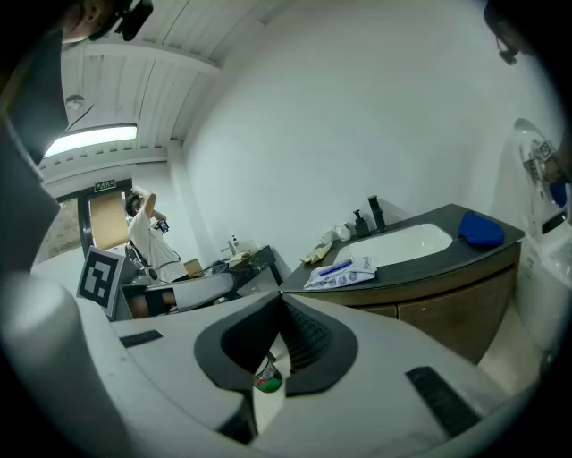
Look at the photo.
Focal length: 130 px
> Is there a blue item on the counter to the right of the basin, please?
Yes, there is.
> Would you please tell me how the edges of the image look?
Dark and rounded, with fisheye distortion.
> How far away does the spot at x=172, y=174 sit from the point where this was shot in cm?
158.2 centimeters
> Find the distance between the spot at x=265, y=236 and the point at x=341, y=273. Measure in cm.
82.6 centimeters
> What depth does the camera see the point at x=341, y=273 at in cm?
36.0 centimeters
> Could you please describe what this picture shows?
A wide-angle view over a gripper's jaws shows a white-walled room with a dark-topped sink counter holding a few items, and a person with raised arms in the background on the left.
